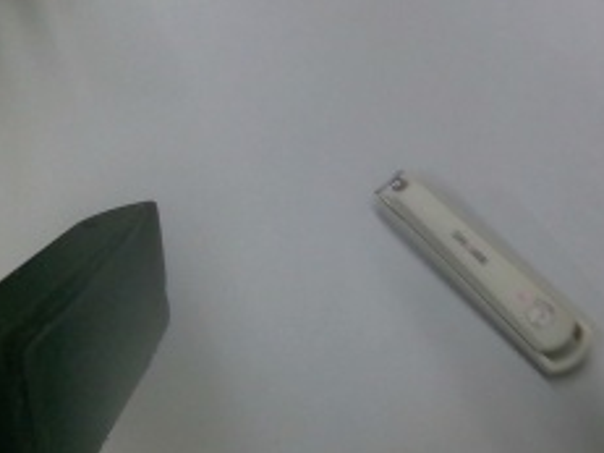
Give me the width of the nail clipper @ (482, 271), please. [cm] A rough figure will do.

2 cm.

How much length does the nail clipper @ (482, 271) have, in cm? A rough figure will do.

7 cm.

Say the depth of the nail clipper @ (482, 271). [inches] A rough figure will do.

6 in.

